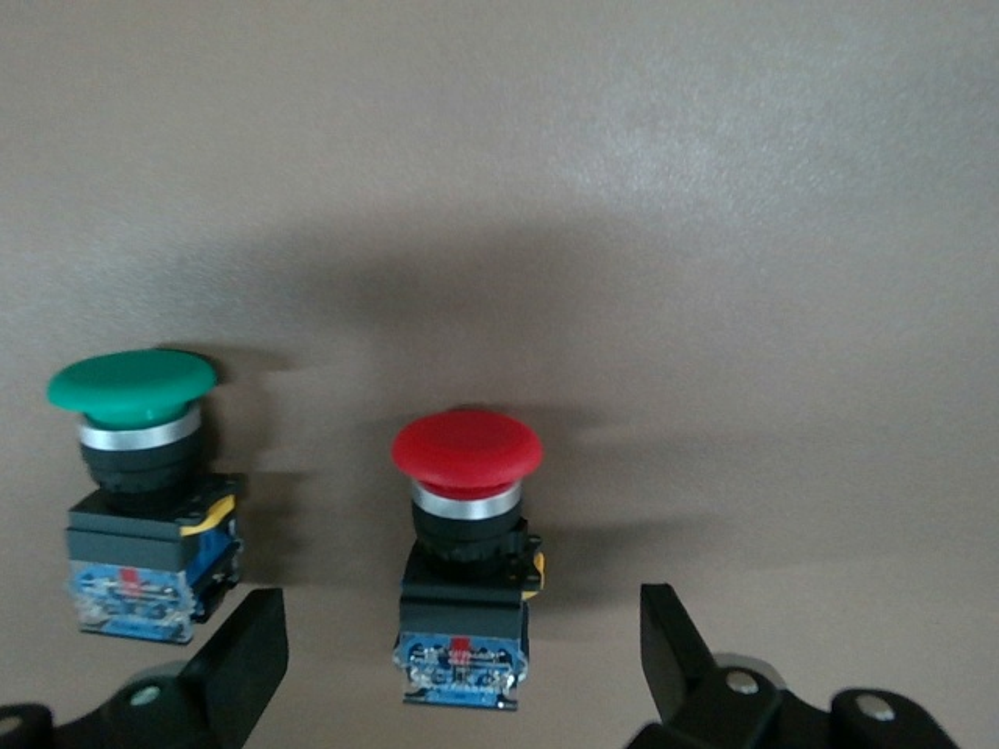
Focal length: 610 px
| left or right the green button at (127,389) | Left. |
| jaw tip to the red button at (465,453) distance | 1.6 inches. |
